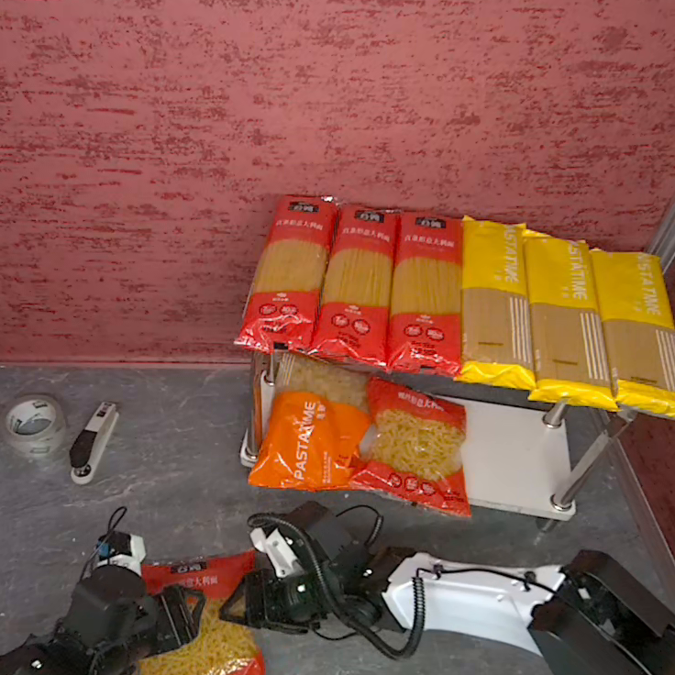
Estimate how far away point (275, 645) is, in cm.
91.1
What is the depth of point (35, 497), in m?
1.058
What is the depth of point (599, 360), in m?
0.731
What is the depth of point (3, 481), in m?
1.074
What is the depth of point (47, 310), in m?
1.167
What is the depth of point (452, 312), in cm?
78.2
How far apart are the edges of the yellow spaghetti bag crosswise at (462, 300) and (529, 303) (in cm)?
7.7
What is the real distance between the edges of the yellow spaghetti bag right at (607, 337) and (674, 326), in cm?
8.0
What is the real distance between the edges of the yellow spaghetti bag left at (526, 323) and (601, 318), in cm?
8.6
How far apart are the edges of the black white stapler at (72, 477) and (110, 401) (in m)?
0.142
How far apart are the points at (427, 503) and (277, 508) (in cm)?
23.2
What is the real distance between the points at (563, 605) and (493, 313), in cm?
39.6
